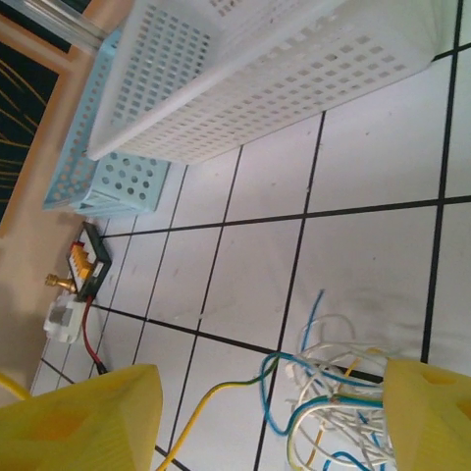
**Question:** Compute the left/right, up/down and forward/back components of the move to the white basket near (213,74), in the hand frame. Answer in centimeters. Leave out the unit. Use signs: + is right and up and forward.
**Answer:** [-3, 6, 17]

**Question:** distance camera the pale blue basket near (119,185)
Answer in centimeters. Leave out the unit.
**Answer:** 44

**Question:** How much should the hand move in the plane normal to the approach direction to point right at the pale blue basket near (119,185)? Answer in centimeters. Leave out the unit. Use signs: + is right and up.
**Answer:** [-17, -7]

